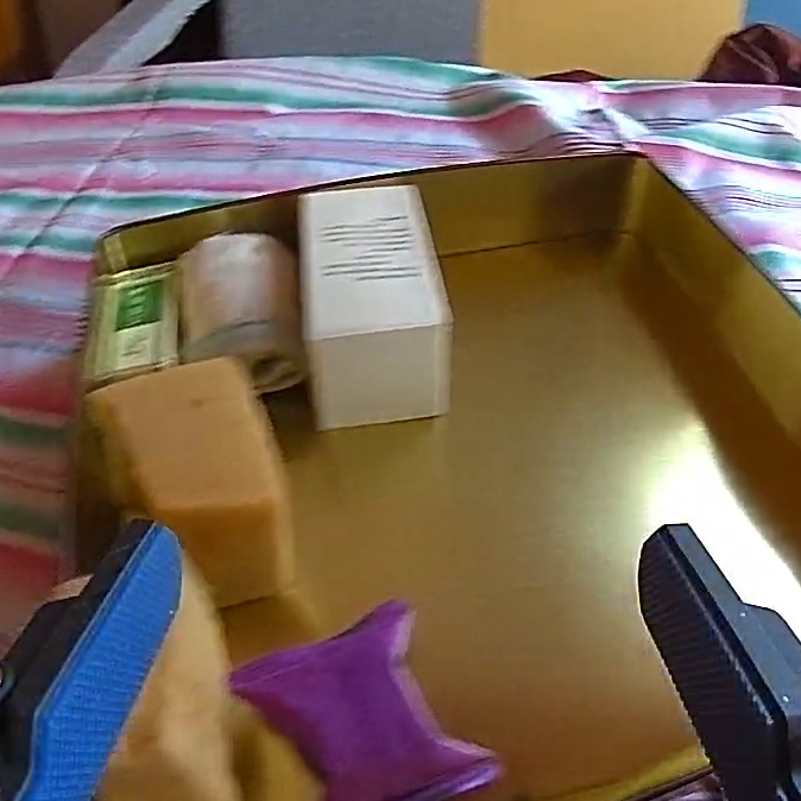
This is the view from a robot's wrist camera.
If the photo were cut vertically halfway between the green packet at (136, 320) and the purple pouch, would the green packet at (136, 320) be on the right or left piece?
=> left
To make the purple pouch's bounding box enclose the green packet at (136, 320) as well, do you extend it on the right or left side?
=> left
